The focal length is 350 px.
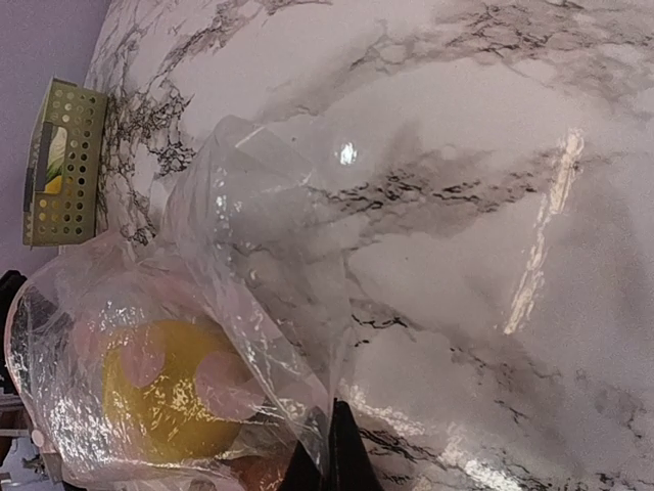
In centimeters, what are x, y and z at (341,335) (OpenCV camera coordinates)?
(0.9, 3.4, 12.8)

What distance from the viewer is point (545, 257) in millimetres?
87

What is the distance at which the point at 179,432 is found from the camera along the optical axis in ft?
0.35

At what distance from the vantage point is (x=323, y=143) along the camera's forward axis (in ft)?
0.46

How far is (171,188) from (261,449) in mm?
181

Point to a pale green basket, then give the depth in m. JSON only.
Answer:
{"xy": [61, 163], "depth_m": 0.323}

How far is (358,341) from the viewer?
5.06 inches

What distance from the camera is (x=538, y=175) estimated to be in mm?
88

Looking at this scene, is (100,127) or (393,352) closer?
(393,352)

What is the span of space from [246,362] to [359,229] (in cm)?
6.2

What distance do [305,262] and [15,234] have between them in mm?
776

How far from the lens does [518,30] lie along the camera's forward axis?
0.289 feet

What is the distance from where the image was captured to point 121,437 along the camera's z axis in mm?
107

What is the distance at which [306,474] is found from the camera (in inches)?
2.41

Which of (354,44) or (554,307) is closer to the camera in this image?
(554,307)

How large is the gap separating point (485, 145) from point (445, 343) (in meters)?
0.06

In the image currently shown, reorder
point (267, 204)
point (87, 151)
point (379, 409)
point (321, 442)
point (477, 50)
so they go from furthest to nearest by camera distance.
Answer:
point (87, 151) → point (267, 204) → point (379, 409) → point (477, 50) → point (321, 442)

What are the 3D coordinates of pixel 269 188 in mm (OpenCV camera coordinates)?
(-21, -23, 145)
